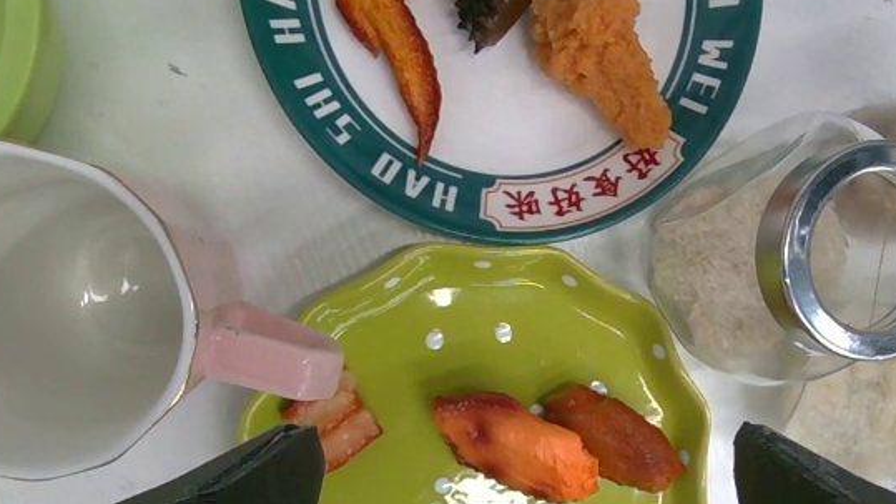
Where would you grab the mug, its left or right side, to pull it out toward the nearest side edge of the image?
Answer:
Left
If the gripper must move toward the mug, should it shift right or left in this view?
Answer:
Left
